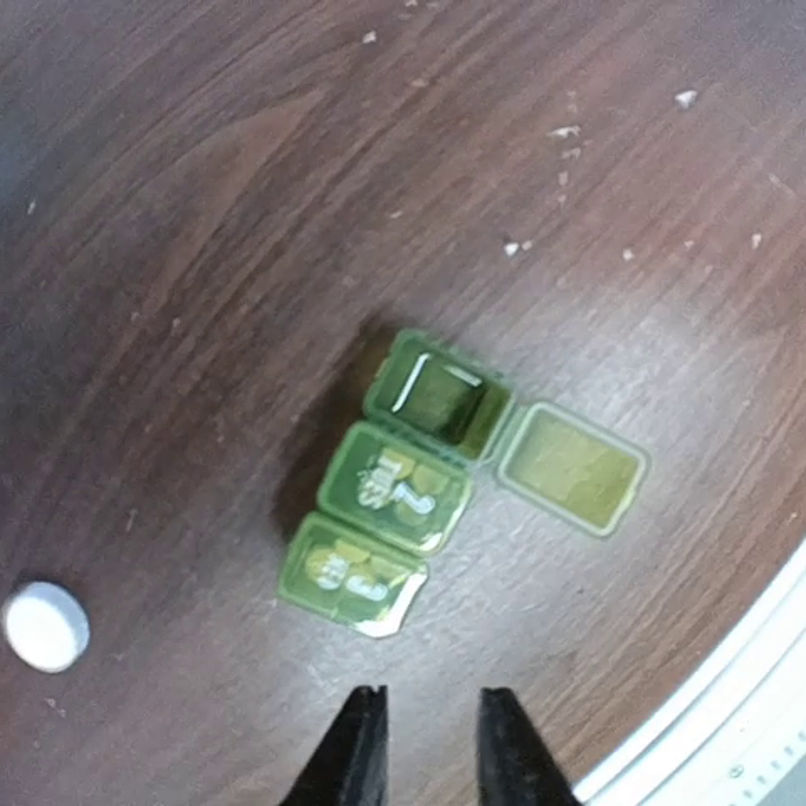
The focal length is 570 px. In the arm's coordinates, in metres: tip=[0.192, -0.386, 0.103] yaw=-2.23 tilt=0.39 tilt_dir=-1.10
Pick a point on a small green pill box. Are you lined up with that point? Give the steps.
Small green pill box: pixel (343, 575)
Where the gripper would land: (394, 585)
Error right in the picture ≈ -0.015 m
Error up in the picture ≈ 0.003 m
Picture right, in the arm's axes = (cos(yaw), sin(yaw)) = (cos(-2.23), sin(-2.23)) = (-0.612, -0.790)
Picture up, in the arm's axes = (-sin(yaw), cos(yaw)) = (0.790, -0.612)
Move = error right * picture right + error up * picture up = -0.015 * (-0.612, -0.790) + 0.003 * (0.790, -0.612) = (0.012, 0.010) m
Target = tip + move = (0.192, -0.386) + (0.012, 0.010) = (0.204, -0.376) m
Length of the move = sqrt(0.012^2 + 0.010^2) = 0.016 m
Lined up (within 0.02 m)? 0.016 < 0.02, so yes
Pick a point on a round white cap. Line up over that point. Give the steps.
Round white cap: pixel (46, 622)
Where the gripper would land: (394, 585)
Error right in the picture ≈ -0.122 m
Error up in the picture ≈ -0.022 m
Picture right, in the arm's axes = (cos(yaw), sin(yaw)) = (cos(-2.23), sin(-2.23)) = (-0.612, -0.790)
Picture up, in the arm's axes = (-sin(yaw), cos(yaw)) = (0.790, -0.612)
Move = error right * picture right + error up * picture up = -0.122 * (-0.612, -0.790) + (-0.022) * (0.790, -0.612) = (0.057, 0.110) m
Target = tip + move = (0.192, -0.386) + (0.057, 0.110) = (0.249, -0.276) m
Length of the move = sqrt(0.057^2 + 0.110^2) = 0.124 m
Lined up to begin with (within 0.02 m)? 0.124 >= 0.02, so no
